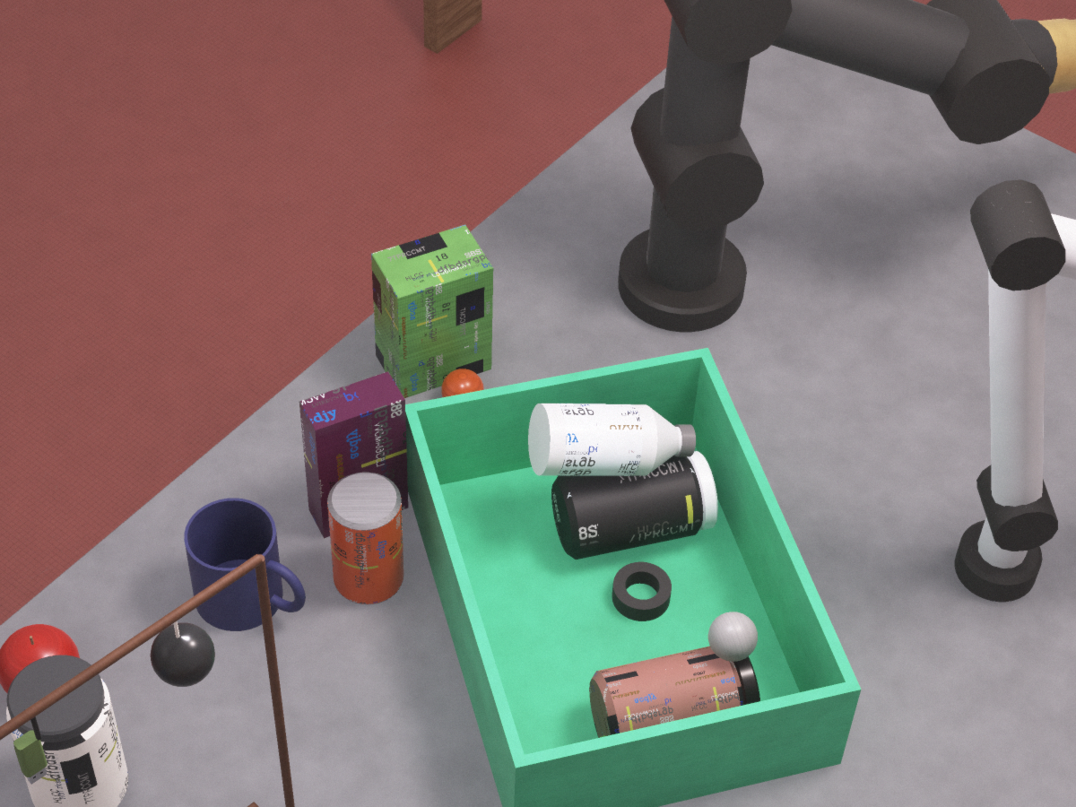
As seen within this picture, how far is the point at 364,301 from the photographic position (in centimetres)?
315.9

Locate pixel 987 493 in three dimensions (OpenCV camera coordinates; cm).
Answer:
(41.1, 8.2, 184.3)

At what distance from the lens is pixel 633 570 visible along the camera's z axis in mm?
1887

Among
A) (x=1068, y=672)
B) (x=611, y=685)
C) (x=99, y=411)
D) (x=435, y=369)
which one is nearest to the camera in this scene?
(x=611, y=685)

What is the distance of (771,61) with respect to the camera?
7.918 feet

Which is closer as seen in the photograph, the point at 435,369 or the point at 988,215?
the point at 988,215

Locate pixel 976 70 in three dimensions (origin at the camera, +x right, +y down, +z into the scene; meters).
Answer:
(0.406, -0.309, 1.873)

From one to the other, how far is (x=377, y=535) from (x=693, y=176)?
1.559 feet

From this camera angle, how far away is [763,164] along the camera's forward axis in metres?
2.293

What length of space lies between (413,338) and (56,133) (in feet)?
5.297

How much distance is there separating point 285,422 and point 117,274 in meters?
1.250

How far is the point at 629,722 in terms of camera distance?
67.76 inches

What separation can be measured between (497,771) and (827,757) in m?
0.290

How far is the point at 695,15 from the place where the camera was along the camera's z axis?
1.804m

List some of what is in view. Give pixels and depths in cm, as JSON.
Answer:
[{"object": "bottle", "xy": [603, 439], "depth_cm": 182.4}, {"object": "ball", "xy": [182, 655], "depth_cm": 133.1}]

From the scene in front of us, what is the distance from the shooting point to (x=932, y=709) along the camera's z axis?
1.822 meters

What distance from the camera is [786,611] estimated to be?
5.969 feet

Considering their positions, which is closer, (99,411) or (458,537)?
(458,537)
